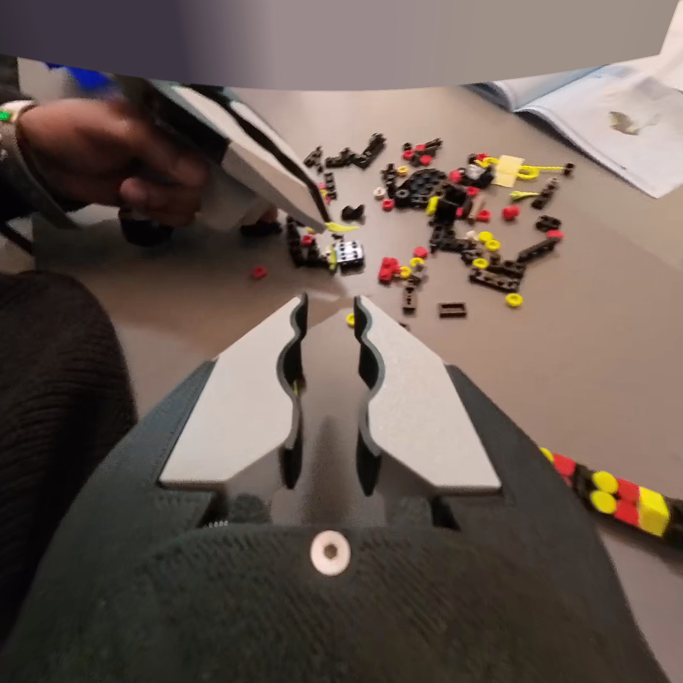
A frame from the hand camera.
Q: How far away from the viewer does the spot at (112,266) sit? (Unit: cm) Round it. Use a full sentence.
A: The range from the camera to the spot at (112,266) is 24cm.
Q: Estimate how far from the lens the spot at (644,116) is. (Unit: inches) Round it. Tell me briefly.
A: The spot at (644,116) sits 10in from the camera.
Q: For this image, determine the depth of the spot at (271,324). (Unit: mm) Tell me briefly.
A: The spot at (271,324) sits 110mm from the camera.
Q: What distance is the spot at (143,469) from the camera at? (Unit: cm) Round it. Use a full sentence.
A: Seen from the camera, the spot at (143,469) lies at a depth of 7cm.
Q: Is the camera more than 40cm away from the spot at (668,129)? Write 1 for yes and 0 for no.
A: 0
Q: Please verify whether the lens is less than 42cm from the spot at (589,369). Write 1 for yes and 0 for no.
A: 1
